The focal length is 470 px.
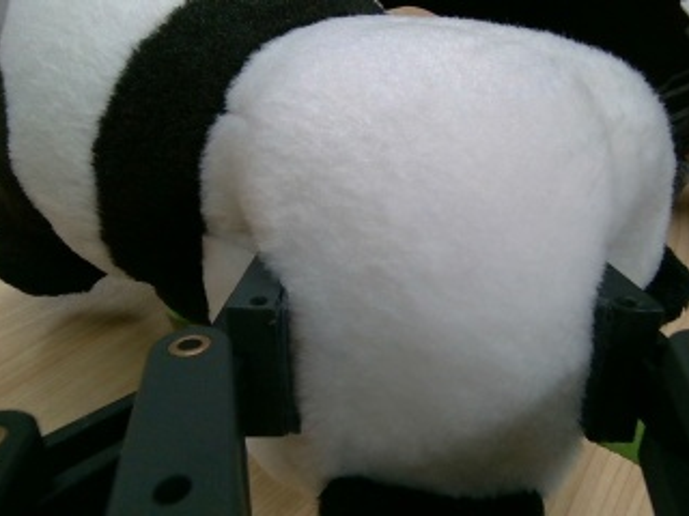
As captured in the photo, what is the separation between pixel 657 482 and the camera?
0.218 feet

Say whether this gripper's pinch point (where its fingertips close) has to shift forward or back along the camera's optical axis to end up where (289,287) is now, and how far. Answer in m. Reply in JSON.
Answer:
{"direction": "back", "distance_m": 0.032}

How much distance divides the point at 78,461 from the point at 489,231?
6.9 cm

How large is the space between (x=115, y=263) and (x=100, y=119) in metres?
0.04

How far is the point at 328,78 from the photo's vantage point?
3.04 inches

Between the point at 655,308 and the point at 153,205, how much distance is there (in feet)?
0.32

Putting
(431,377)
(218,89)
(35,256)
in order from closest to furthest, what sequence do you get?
(431,377) < (218,89) < (35,256)

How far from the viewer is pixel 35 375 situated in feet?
0.61

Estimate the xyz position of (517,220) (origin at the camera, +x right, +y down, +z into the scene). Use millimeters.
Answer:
(27, -6, 72)

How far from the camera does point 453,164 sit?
0.237 feet

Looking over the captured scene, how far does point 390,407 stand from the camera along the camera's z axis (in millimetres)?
75

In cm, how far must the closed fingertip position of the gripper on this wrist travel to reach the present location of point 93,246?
7.8

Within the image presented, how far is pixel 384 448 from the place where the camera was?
3.02 inches

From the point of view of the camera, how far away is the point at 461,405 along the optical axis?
0.07 metres

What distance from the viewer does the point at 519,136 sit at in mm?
74

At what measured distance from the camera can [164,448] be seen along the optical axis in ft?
0.17

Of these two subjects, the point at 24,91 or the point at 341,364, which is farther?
the point at 24,91

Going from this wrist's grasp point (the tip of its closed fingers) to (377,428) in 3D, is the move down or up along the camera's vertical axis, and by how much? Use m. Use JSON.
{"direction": "down", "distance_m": 0.022}

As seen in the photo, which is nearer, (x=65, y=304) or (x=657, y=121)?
(x=657, y=121)

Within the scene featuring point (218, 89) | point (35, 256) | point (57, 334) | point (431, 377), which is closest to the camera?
point (431, 377)

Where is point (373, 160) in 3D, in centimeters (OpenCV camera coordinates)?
(0.5, -1.5, 7.3)

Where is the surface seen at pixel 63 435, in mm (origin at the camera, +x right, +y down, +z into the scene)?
(-40, 25, 68)

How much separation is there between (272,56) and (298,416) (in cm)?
6.4

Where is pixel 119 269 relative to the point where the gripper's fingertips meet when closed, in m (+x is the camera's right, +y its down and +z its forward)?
(-0.075, -0.003, 0.012)

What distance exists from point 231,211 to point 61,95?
0.04 meters

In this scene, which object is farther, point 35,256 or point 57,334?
point 57,334

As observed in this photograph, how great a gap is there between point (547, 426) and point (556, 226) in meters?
0.03
